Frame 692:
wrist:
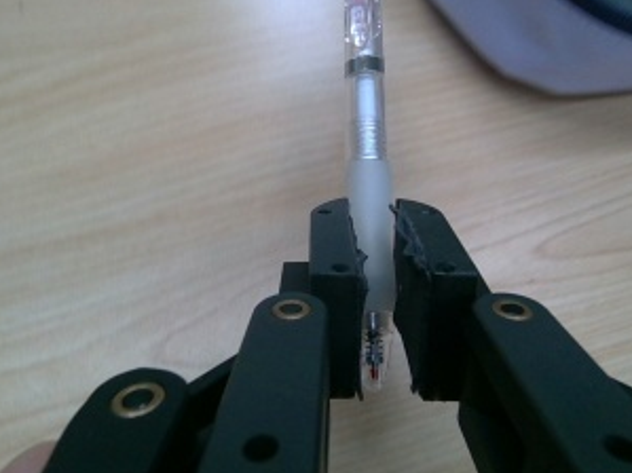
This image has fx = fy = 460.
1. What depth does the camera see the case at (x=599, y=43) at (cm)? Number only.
14.2
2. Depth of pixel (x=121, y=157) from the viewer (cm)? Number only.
15.8
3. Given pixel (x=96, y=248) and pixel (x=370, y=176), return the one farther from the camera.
pixel (x=96, y=248)
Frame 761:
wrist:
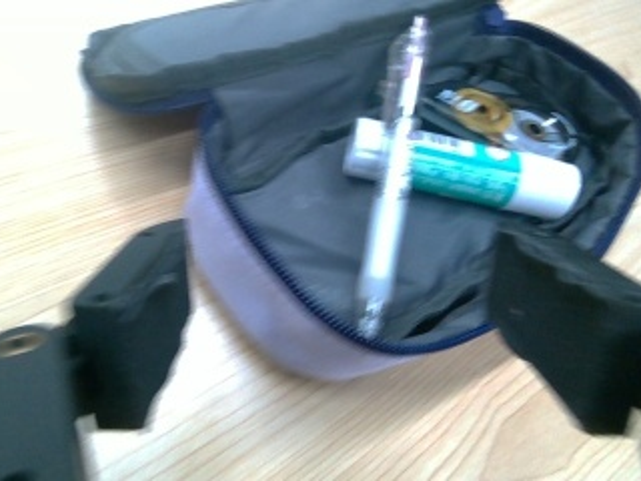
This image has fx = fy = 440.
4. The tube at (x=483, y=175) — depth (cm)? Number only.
18.5
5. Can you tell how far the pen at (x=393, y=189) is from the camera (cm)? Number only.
15.9
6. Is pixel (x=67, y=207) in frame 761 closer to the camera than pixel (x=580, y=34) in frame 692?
No.
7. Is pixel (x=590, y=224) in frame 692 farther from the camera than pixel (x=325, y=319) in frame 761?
Yes.
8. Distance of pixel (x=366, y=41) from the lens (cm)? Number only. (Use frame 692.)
13.1
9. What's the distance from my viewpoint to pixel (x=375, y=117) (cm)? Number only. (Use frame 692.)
12.2
